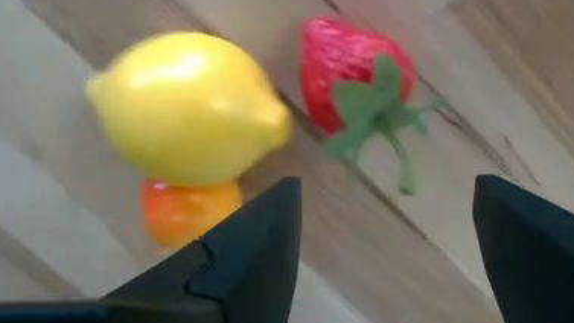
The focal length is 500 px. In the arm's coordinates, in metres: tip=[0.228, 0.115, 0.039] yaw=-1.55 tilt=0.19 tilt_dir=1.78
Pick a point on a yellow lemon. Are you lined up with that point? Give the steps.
Yellow lemon: at (189, 108)
Spot straight below the gripper: (415, 109)
Gap right in the image: about -0.056 m
Gap up in the image: about 0.010 m
Image right, in the arm's axes = (cos(yaw), sin(yaw)) = (cos(-1.55), sin(-1.55)) = (0.021, -1.000)
Image up, in the arm's axes = (-sin(yaw), cos(yaw)) = (1.000, 0.021)
Move = gap right * image right + gap up * image up = -0.056 * (0.021, -1.000) + 0.010 * (1.000, 0.021) = (0.009, 0.056) m
Target = tip + move = (0.228, 0.115) + (0.009, 0.056) = (0.237, 0.171) m
Length of the move = sqrt(0.009^2 + 0.056^2) = 0.057 m
Lined up (within 0.02 m)? 0.057 >= 0.02, so no
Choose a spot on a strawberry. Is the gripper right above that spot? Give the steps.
Strawberry: at (352, 76)
Spot straight below the gripper: (415, 109)
Gap right in the image: about -0.015 m
Gap up in the image: about 0.019 m
Image right, in the arm's axes = (cos(yaw), sin(yaw)) = (cos(-1.55), sin(-1.55)) = (0.021, -1.000)
Image up, in the arm's axes = (-sin(yaw), cos(yaw)) = (1.000, 0.021)
Move = gap right * image right + gap up * image up = -0.015 * (0.021, -1.000) + 0.019 * (1.000, 0.021) = (0.019, 0.015) m
Target = tip + move = (0.228, 0.115) + (0.019, 0.015) = (0.247, 0.130) m
Length of the move = sqrt(0.019^2 + 0.015^2) = 0.024 m
Lined up (within 0.02 m)? 0.024 >= 0.02, so no
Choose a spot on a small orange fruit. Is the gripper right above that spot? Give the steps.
Small orange fruit: at (191, 209)
Spot straight below the gripper: (415, 109)
Gap right in the image: about -0.065 m
Gap up in the image: about -0.027 m
Image right, in the arm's axes = (cos(yaw), sin(yaw)) = (cos(-1.55), sin(-1.55)) = (0.021, -1.000)
Image up, in the arm's axes = (-sin(yaw), cos(yaw)) = (1.000, 0.021)
Move = gap right * image right + gap up * image up = -0.065 * (0.021, -1.000) + (-0.027) * (1.000, 0.021) = (-0.028, 0.064) m
Target = tip + move = (0.228, 0.115) + (-0.028, 0.064) = (0.200, 0.179) m
Length of the move = sqrt((-0.028)^2 + 0.064^2) = 0.070 m
Lined up (within 0.02 m)? 0.070 >= 0.02, so no
